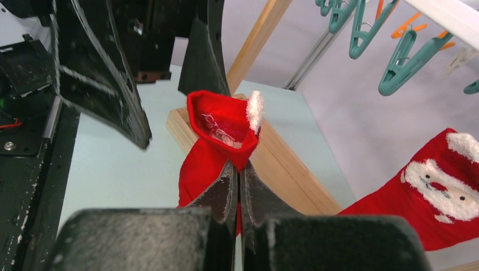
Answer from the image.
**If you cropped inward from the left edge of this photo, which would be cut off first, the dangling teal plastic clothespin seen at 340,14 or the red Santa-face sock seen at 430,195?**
The dangling teal plastic clothespin.

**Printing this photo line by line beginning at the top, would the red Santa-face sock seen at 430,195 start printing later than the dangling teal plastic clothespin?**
Yes.

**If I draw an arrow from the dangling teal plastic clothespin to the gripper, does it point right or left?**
Left.

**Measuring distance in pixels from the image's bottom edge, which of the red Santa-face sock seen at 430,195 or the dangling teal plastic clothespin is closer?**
The red Santa-face sock.

